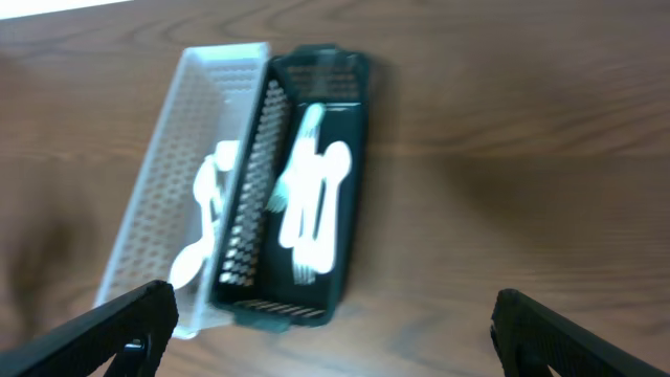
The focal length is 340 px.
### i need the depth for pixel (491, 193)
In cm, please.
37.6 cm.

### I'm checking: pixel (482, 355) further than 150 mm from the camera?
Yes.

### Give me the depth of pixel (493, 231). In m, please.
0.361 m.

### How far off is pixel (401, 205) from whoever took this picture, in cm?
39.5 cm.

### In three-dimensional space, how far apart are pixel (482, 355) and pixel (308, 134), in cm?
31.0 cm.

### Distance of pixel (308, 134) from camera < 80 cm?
Yes.

